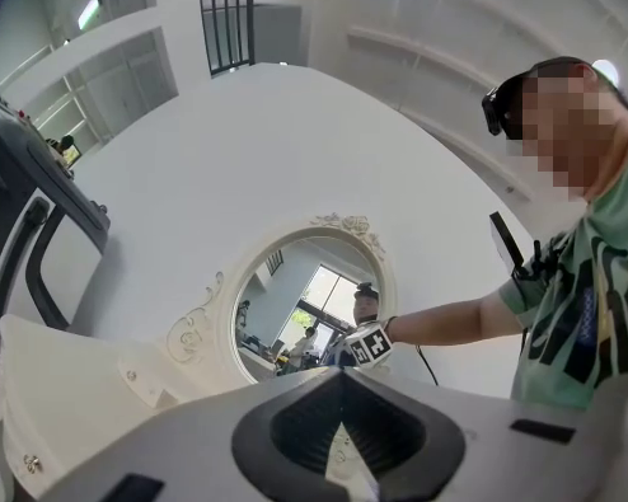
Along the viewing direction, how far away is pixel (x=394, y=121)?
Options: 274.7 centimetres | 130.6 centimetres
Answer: 130.6 centimetres
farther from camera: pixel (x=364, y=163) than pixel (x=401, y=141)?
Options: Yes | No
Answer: No
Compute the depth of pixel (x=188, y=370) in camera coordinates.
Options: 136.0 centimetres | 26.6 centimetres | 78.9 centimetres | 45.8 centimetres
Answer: 45.8 centimetres
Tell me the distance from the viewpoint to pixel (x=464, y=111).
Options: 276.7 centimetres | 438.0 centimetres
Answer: 276.7 centimetres
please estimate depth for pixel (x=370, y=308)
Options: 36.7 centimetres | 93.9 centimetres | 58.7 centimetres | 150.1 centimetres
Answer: 58.7 centimetres
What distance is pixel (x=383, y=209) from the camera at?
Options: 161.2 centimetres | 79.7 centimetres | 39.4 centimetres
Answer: 79.7 centimetres
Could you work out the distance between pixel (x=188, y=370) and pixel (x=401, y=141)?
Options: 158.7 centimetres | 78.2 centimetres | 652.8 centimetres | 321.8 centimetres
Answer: 158.7 centimetres
